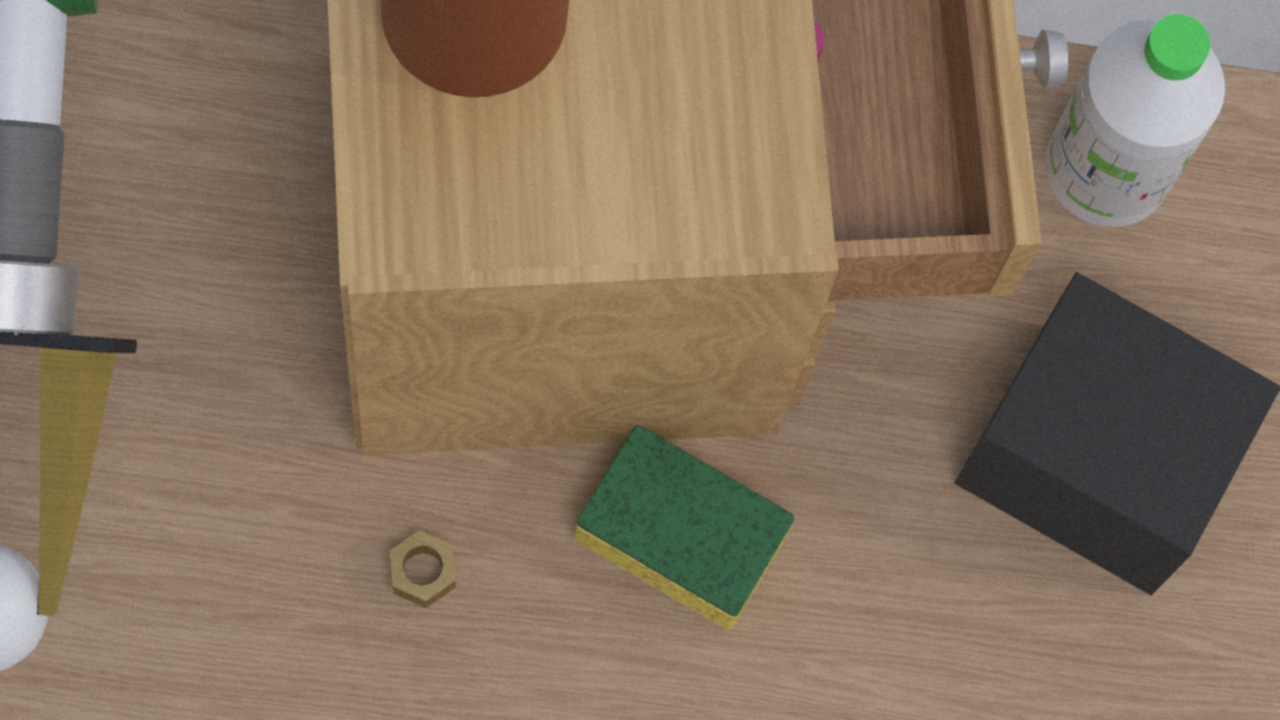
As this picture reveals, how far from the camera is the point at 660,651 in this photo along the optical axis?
1.580m

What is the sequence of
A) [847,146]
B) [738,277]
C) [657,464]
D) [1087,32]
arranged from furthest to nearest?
1. [1087,32]
2. [657,464]
3. [847,146]
4. [738,277]

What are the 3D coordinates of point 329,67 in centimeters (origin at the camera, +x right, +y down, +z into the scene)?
(-16.7, -15.7, 166.4)

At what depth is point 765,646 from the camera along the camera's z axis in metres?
1.584

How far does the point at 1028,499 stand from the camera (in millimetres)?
1575

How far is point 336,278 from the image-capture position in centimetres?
162.9

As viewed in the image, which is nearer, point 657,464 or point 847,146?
point 847,146

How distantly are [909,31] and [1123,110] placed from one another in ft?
0.417

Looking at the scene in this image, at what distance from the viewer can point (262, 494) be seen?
1.592 meters

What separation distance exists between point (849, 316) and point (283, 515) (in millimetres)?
316

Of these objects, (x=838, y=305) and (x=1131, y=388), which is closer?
(x=1131, y=388)

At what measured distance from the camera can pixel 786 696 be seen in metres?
1.577

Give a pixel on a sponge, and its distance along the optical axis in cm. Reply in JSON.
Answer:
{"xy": [683, 527], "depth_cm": 156.1}

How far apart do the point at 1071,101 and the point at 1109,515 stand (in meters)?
0.225

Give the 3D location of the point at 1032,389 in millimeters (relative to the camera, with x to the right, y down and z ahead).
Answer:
(195, 15, 1538)

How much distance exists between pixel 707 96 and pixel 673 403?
0.702ft

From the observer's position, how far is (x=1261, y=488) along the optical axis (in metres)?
1.626

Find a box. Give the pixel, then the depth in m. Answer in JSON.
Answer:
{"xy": [1118, 435], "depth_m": 1.534}

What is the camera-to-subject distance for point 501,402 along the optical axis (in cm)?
152.7
